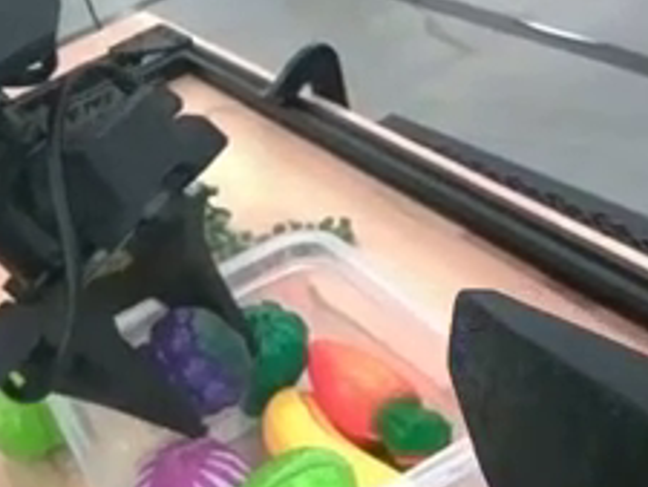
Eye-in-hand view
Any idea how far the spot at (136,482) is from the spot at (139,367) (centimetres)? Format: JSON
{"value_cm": 7.5}
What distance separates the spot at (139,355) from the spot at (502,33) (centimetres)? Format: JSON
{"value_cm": 235.9}
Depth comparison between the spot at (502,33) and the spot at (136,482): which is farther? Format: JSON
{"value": "spot at (502,33)"}
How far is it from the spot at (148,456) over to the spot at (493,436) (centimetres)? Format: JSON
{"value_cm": 35.3}
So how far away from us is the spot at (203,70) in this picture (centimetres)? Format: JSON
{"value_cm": 81.6}
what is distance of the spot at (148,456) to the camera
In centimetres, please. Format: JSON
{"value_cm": 43.4}
